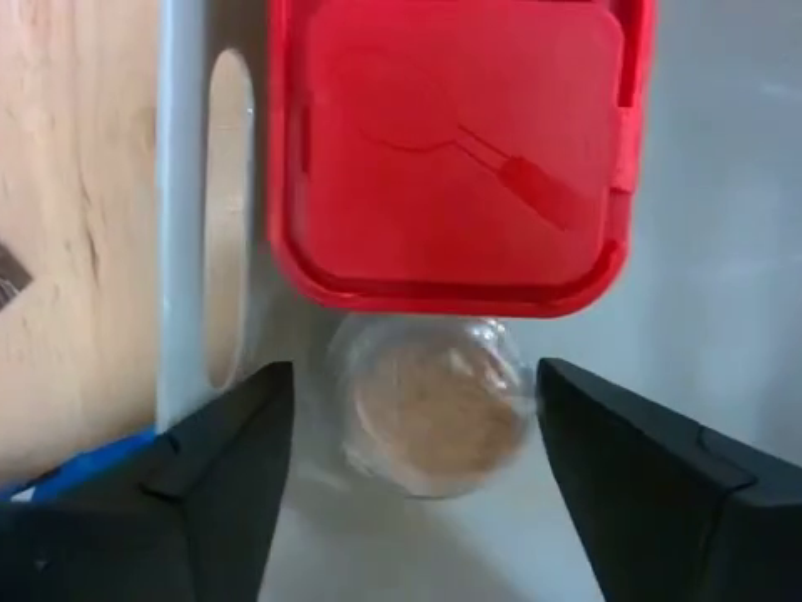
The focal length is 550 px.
1. As seen in the frame, on which horizontal side of the fingertips is the pale tray at <779, 251>?
right
2. Picture the gripper moving 74mm forward the way it points: would its fingertips end up short of the pale tray at <779, 251>? Return a boolean.
false
